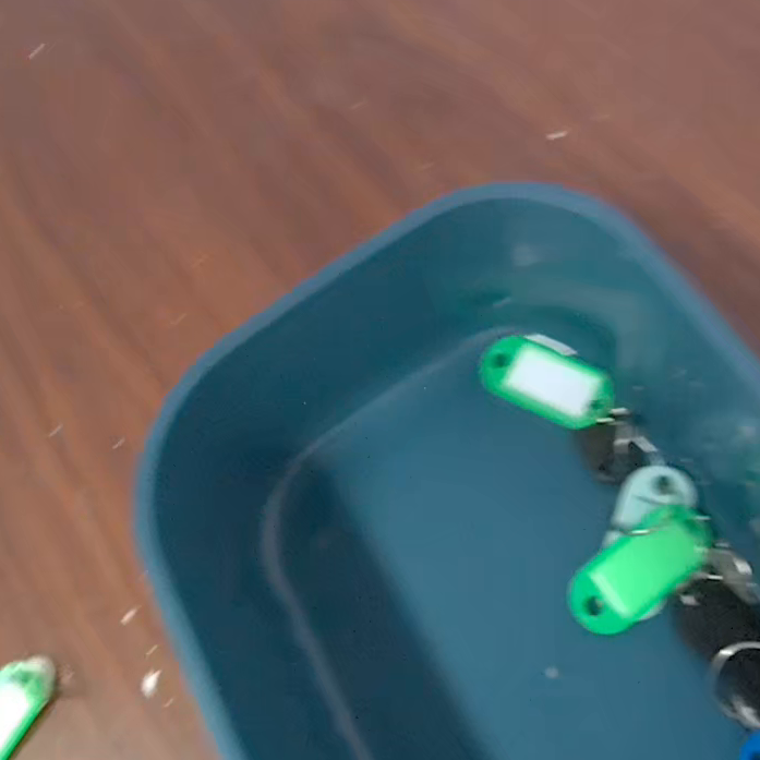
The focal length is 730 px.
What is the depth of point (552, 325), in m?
0.27
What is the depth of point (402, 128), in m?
0.33
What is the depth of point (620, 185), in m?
0.30
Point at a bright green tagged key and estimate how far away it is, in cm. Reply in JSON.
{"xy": [653, 559], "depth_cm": 23.5}
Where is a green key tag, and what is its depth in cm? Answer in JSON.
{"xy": [7, 709], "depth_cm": 25.8}
